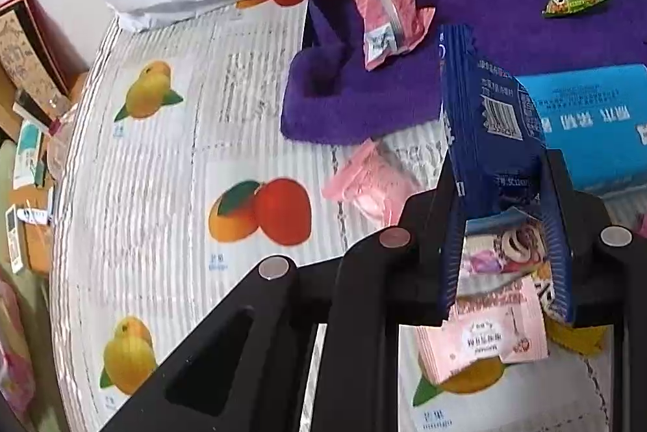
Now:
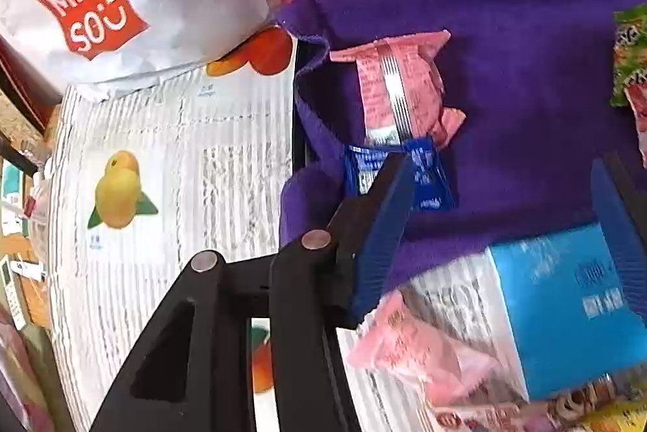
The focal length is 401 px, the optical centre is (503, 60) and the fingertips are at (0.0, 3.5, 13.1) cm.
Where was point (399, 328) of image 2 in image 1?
[369, 164]
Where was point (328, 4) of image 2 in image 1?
out of view
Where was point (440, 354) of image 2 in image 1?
[401, 188]
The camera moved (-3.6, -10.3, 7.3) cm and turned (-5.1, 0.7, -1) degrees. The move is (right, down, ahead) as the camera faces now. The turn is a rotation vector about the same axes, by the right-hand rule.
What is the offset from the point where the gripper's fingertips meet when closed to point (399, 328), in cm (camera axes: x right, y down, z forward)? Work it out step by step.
Match in image 1: (369, 164)
Lens distortion: too large to triangulate
Depth by eye: about 18.0 cm
Right of the camera: about -5.7 cm
Down from the camera: about 14.8 cm
Offset = (right, down, depth) - fingertips = (-5.7, 14.8, 18.0) - (0.0, 3.5, 13.1) = (-5.7, 11.3, 4.9) cm
Between the fingers? no
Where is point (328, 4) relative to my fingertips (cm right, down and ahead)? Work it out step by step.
Match in image 1: out of view, so can't triangulate
Depth by eye: about 29.3 cm
Right of the camera: about -13.8 cm
Down from the camera: about -4.4 cm
Offset = (right, down, depth) - fingertips = (-13.8, -4.4, 29.3) - (0.0, 3.5, 13.1) = (-13.8, -7.9, 16.2) cm
Between the fingers? no
